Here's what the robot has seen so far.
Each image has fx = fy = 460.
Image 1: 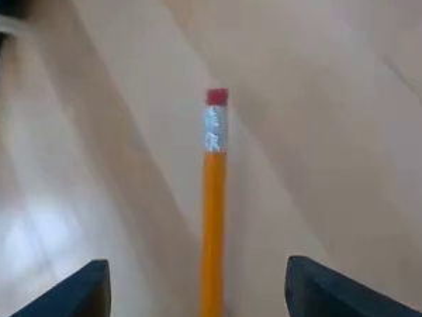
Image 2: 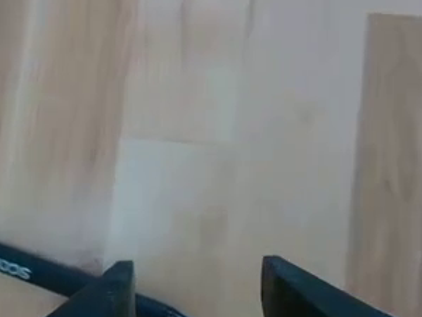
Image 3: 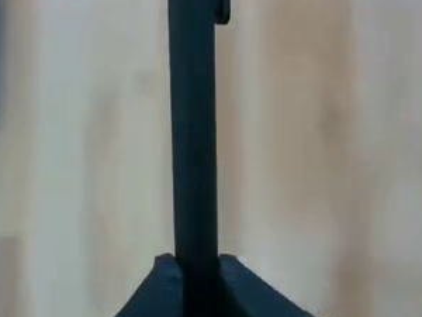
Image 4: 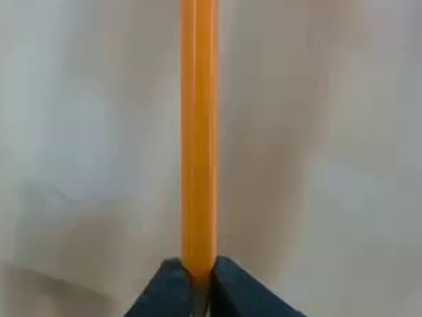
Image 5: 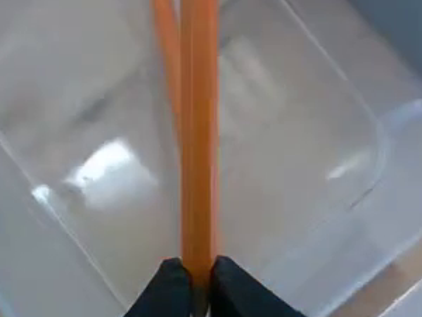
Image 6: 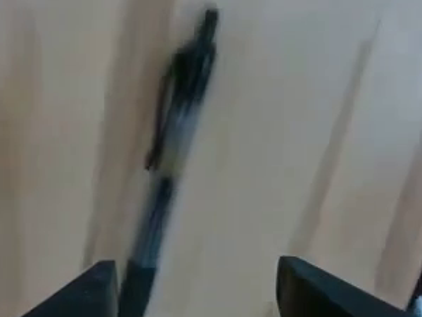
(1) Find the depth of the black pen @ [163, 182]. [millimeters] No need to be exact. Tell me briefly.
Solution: About 162 mm from the camera.
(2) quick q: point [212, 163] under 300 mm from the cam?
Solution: Yes
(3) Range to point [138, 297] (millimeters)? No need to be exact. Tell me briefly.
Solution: Somewhere near 169 mm.
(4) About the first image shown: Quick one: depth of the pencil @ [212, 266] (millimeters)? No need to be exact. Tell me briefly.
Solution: Approximately 155 mm.
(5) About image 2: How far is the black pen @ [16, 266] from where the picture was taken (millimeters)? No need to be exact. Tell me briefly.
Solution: Roughly 154 mm.
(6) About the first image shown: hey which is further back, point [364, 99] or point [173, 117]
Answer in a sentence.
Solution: The farther one is point [173, 117].
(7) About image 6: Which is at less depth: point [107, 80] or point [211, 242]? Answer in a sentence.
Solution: Pretty sure it's point [107, 80].
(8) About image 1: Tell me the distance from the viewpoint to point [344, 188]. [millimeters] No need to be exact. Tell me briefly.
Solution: 127 mm from the camera.
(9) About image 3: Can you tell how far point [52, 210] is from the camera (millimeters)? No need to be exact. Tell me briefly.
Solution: Depth: 234 mm.
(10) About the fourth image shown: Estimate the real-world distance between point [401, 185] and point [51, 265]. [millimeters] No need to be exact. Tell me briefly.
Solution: About 107 mm, straight-line.
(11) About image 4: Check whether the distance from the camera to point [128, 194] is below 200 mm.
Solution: Yes
